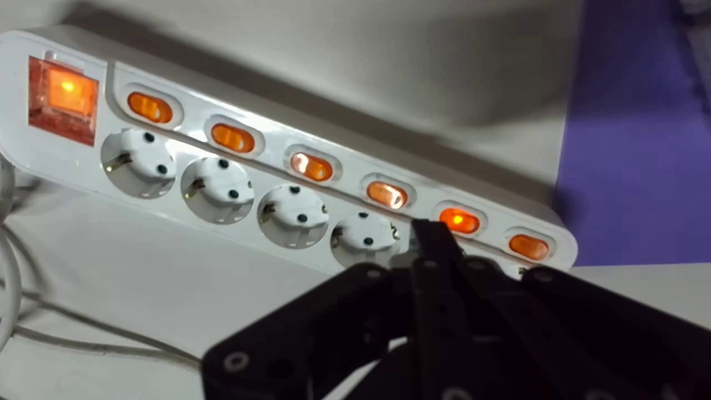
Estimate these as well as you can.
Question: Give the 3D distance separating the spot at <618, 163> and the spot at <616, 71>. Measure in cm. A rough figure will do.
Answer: approx. 5 centimeters

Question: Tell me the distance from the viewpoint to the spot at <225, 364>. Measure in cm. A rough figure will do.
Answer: approx. 8 centimeters

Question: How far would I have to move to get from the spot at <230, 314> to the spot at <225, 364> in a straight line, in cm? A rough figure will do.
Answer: approx. 24 centimeters

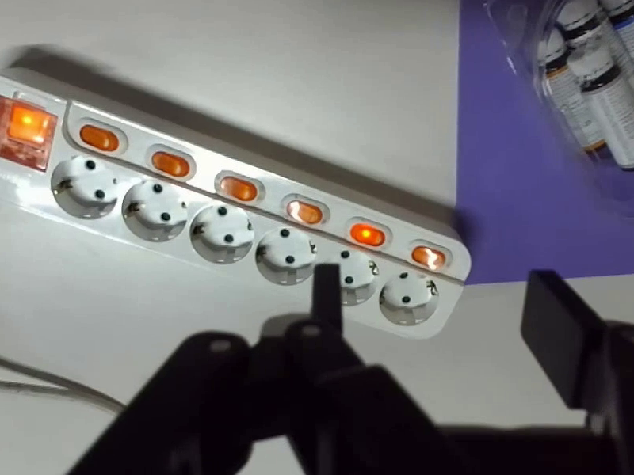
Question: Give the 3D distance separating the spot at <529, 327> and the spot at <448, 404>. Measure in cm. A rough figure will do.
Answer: approx. 31 centimeters

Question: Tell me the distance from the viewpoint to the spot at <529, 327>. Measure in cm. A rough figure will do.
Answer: approx. 16 centimeters

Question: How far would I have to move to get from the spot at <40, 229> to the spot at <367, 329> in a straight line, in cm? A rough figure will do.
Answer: approx. 24 centimeters

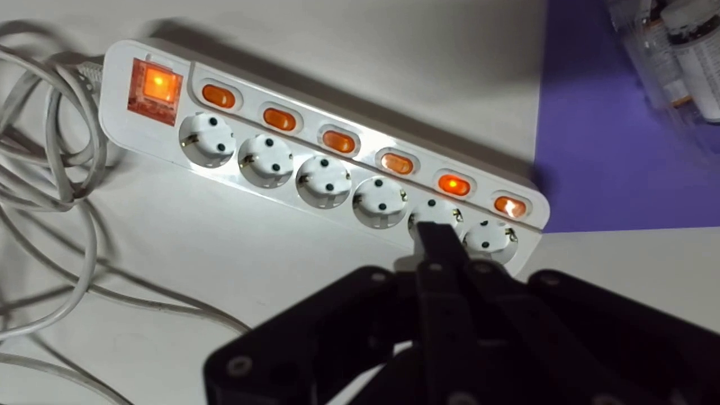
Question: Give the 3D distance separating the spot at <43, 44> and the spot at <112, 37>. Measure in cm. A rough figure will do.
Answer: approx. 5 centimeters

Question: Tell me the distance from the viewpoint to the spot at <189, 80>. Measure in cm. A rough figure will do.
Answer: approx. 27 centimeters

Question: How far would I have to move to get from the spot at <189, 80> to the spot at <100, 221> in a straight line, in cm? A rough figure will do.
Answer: approx. 17 centimeters

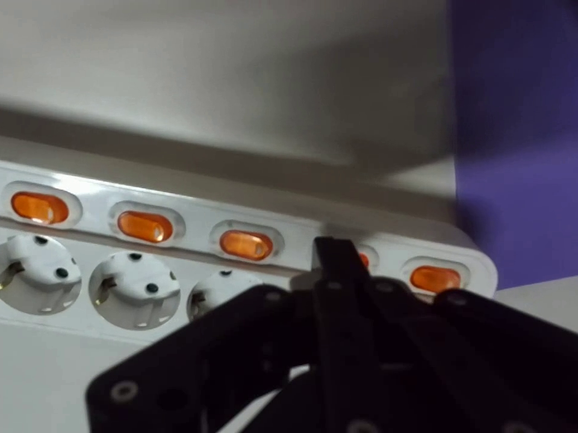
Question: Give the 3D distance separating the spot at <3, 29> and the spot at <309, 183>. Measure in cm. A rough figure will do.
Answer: approx. 15 centimeters

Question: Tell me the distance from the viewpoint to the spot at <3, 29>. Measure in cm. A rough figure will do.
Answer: approx. 17 centimeters

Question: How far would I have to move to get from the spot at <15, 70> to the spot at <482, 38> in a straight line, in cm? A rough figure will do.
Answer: approx. 20 centimeters

